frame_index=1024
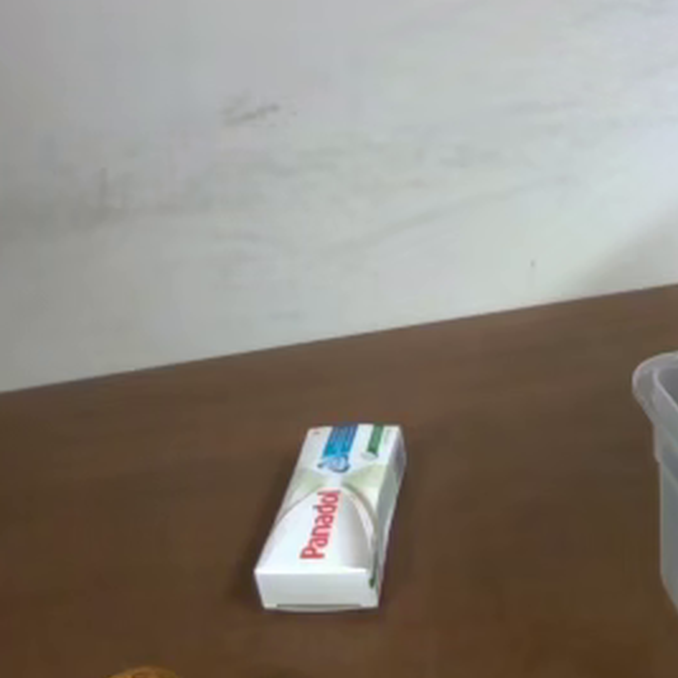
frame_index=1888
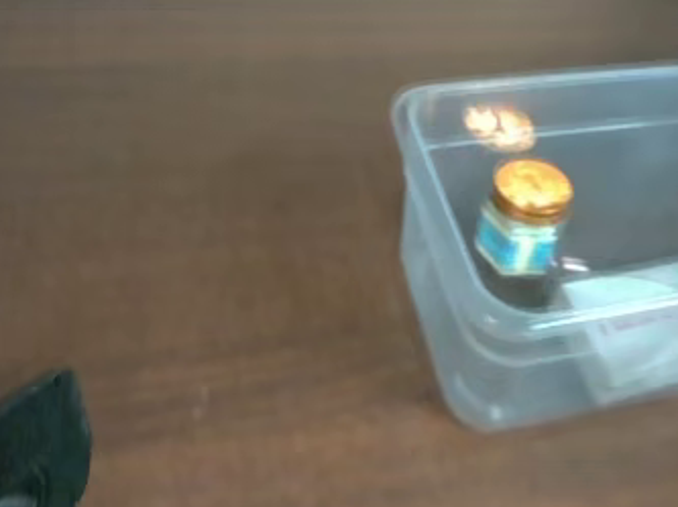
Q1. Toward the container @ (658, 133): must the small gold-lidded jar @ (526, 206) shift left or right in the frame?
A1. right

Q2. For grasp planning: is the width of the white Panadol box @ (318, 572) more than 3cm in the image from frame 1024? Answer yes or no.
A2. yes

